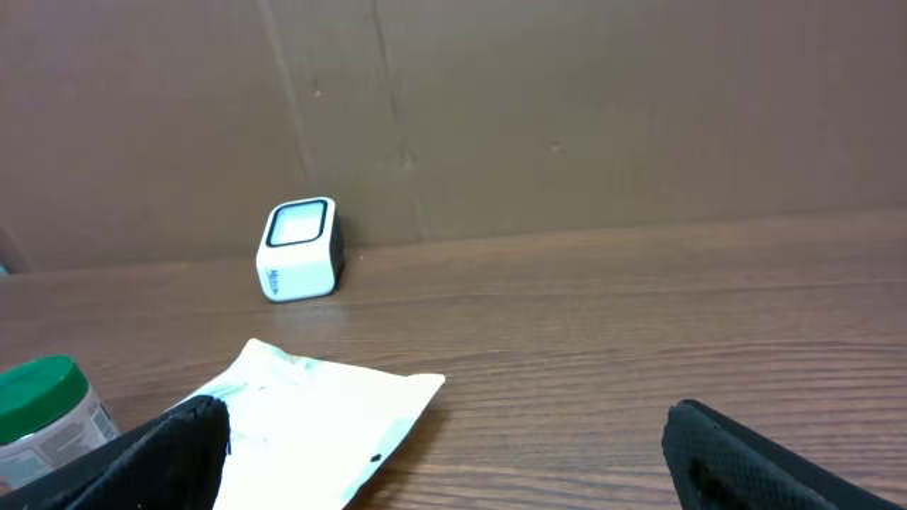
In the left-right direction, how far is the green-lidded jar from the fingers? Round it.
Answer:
left by 27 centimetres
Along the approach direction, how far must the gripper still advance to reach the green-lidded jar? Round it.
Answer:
17 centimetres
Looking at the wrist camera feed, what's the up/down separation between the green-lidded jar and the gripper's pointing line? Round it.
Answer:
down by 17 centimetres
